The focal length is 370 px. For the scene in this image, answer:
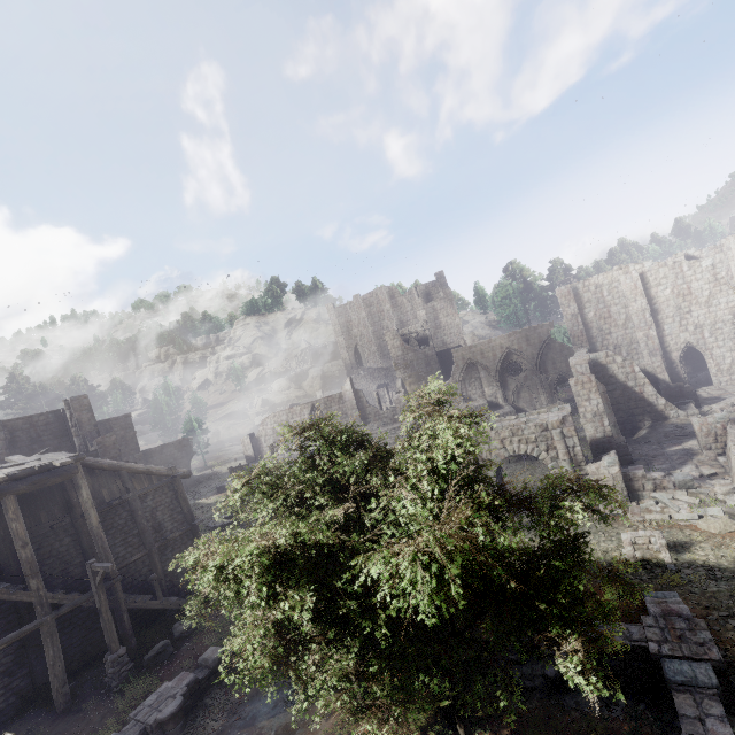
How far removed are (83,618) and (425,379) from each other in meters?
41.2

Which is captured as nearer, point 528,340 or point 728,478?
point 728,478

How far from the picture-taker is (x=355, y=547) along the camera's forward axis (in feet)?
20.5

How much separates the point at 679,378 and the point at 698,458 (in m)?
15.9

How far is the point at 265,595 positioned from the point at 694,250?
1913 inches

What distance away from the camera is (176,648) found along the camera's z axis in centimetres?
1541

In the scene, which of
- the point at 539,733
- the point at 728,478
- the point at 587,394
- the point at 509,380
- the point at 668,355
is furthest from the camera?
the point at 509,380

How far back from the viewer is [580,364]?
25531 mm

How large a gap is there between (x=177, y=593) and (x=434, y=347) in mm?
43225

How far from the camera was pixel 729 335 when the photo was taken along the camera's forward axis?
29375 mm

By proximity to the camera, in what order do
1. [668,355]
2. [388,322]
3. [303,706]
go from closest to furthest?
[303,706], [668,355], [388,322]

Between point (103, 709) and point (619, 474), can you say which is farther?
point (619, 474)

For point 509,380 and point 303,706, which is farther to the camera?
point 509,380

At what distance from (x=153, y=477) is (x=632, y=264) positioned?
3966cm

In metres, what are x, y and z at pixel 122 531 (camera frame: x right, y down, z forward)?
(-12.20, 8.14, 18.28)

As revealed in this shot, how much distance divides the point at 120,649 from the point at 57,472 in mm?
7316

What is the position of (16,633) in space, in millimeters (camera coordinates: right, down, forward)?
(-12314, 9331, 12898)

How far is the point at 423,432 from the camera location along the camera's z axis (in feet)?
27.5

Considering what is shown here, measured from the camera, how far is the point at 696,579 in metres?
11.7

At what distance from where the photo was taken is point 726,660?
898cm

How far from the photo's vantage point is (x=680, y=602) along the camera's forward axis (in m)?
10.2

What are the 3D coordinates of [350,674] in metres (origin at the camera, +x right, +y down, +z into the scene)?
(-0.28, 5.16, 6.17)

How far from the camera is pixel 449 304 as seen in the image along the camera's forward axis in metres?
58.5
